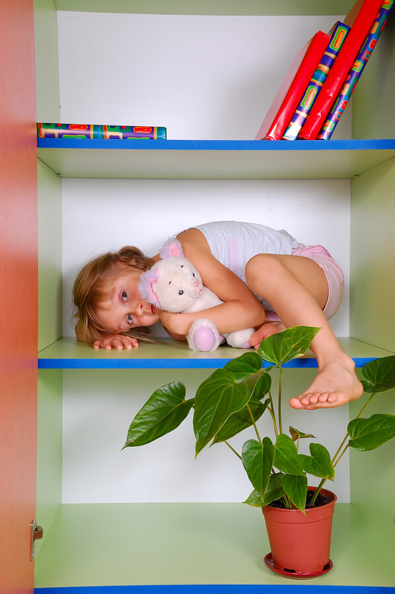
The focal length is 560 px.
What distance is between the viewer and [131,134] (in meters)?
1.10

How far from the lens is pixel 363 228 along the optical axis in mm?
1377

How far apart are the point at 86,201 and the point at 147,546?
0.85 metres

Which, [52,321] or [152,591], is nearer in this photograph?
[152,591]

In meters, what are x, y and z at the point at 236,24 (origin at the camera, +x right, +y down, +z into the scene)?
(0.10, -0.71, 1.46)

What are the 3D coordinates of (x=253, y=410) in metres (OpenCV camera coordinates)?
(0.11, 0.21, 1.06)

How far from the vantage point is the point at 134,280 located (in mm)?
1375

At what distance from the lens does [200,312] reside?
49.5 inches

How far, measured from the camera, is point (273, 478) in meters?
1.04

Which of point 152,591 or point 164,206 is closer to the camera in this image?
point 152,591

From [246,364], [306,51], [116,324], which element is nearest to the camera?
[246,364]

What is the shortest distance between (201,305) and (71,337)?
398mm

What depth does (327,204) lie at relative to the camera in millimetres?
1495

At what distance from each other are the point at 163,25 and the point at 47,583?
1322 millimetres

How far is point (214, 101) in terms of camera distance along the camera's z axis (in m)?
1.47

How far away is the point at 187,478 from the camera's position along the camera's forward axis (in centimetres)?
150

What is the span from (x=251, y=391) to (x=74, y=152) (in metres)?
0.61

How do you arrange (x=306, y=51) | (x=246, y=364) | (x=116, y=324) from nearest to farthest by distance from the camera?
(x=246, y=364) → (x=306, y=51) → (x=116, y=324)

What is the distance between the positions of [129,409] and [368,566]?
2.24ft

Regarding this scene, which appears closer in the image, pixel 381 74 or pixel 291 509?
pixel 291 509

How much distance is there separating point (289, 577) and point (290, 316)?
505 mm

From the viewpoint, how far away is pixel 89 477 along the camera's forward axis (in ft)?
4.88

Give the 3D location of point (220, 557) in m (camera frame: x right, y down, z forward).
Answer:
(0.05, 0.55, 1.19)
